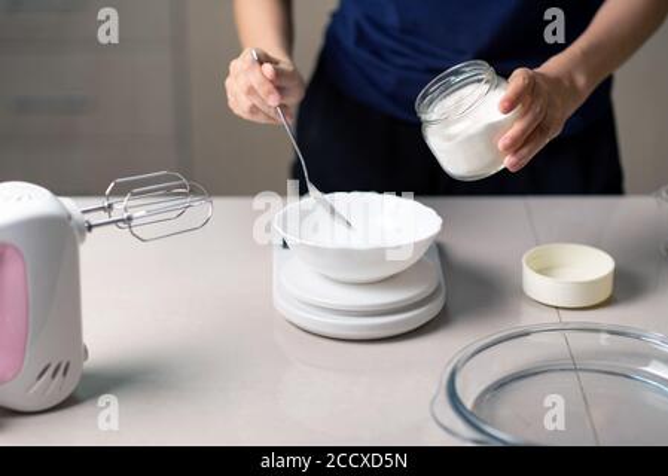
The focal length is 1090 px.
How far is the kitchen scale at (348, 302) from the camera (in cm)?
102.1
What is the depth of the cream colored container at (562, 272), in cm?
110.3
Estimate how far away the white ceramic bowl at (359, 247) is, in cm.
106.9
